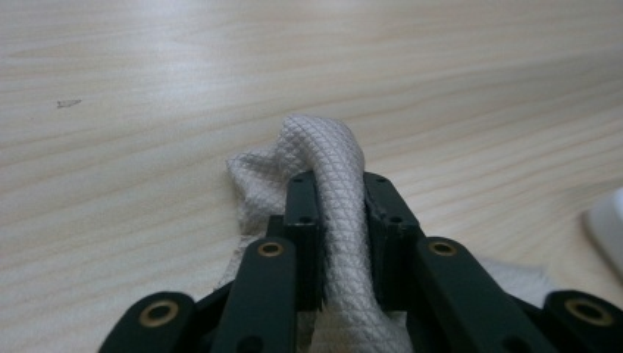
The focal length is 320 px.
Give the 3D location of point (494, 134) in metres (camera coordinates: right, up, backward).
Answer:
(0.098, 0.023, -0.170)

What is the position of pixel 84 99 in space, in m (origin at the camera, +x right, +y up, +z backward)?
(-0.103, 0.035, -0.143)

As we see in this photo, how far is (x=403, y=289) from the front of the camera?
79mm

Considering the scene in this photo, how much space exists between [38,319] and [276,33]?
173 mm

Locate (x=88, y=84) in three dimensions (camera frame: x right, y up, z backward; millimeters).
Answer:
(-104, 43, -149)

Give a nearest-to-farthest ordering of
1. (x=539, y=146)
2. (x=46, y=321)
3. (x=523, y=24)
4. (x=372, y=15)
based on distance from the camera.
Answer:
1. (x=46, y=321)
2. (x=539, y=146)
3. (x=372, y=15)
4. (x=523, y=24)

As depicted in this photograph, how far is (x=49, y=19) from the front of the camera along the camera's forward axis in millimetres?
170

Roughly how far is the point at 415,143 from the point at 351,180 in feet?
0.244

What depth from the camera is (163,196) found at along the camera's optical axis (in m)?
0.123

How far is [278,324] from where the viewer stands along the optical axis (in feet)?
0.166

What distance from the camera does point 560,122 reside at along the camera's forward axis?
184mm

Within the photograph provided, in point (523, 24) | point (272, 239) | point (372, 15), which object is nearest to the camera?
point (272, 239)

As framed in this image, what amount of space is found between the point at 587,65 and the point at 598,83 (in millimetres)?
19

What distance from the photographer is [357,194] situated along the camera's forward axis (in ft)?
0.308

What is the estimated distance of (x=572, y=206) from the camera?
0.150 meters

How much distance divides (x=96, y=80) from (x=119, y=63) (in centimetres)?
1.5

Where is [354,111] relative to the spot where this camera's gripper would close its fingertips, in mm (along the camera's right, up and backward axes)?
(13, 41, -51)

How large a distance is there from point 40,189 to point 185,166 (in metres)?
0.051

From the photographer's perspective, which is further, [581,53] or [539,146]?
[581,53]

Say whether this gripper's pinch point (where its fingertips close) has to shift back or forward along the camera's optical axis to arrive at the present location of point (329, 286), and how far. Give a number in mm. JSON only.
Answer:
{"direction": "back", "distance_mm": 31}

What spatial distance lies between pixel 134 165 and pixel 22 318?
60 mm

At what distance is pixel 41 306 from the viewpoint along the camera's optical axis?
9.7cm

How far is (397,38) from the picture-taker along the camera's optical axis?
0.208 meters

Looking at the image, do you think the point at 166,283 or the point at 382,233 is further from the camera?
the point at 166,283

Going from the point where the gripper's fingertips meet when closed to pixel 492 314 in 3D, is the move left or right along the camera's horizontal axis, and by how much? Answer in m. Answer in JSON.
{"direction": "right", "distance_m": 0.020}

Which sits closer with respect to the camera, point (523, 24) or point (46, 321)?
point (46, 321)

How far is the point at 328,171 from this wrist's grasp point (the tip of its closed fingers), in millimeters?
18
